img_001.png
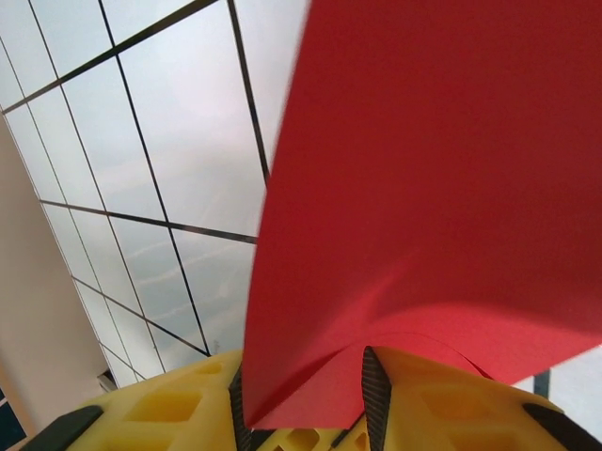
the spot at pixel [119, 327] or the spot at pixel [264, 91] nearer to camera The spot at pixel [264, 91]
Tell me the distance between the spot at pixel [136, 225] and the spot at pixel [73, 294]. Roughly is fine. Approx. 39cm
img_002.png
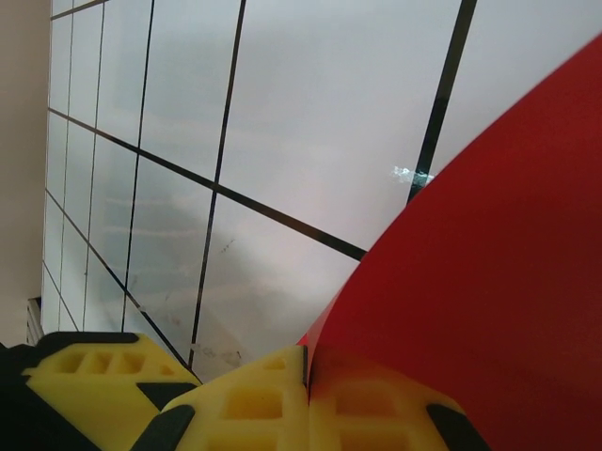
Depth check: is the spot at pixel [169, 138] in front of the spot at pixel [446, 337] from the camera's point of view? Nope
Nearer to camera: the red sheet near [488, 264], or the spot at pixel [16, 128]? The red sheet near [488, 264]
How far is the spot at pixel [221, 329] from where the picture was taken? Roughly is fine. Approx. 17cm
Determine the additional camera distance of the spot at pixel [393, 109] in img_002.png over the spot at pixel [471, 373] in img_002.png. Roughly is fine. Approx. 3cm
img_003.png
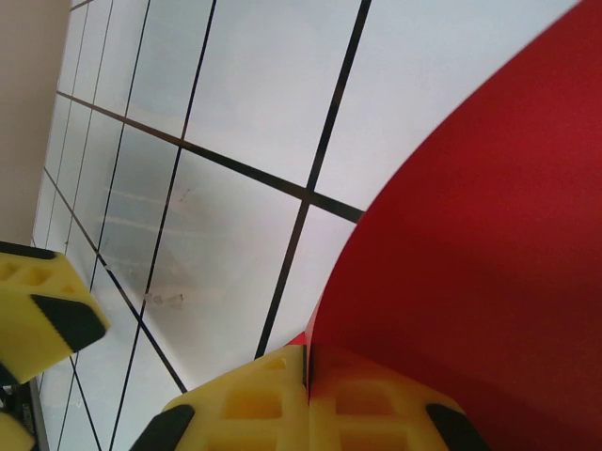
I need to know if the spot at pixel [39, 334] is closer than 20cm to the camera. Yep
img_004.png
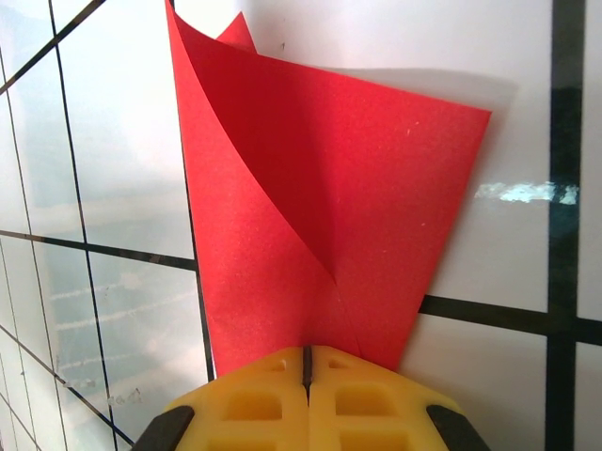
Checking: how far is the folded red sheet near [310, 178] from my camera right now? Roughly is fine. Approx. 8cm
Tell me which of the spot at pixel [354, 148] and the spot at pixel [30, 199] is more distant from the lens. The spot at pixel [30, 199]
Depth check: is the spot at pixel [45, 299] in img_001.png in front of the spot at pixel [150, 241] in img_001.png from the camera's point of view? Nope
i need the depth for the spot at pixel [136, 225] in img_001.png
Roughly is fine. Approx. 26cm
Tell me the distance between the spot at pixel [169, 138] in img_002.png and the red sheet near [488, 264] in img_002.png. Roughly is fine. Approx. 18cm
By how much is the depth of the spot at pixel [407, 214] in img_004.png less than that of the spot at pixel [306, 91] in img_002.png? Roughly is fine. 6cm
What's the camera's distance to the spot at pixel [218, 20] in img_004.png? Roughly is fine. Approx. 10cm
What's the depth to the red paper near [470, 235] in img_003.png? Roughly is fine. Approx. 7cm
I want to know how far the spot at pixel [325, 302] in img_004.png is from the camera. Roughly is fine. Approx. 8cm
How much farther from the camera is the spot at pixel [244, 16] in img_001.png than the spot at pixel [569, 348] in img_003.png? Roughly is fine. 7cm
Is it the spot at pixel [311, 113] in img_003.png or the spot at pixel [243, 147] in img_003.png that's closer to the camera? The spot at pixel [311, 113] in img_003.png
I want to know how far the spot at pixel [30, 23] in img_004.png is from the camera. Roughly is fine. Approx. 19cm
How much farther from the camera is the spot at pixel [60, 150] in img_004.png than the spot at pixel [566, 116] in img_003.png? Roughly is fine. 13cm
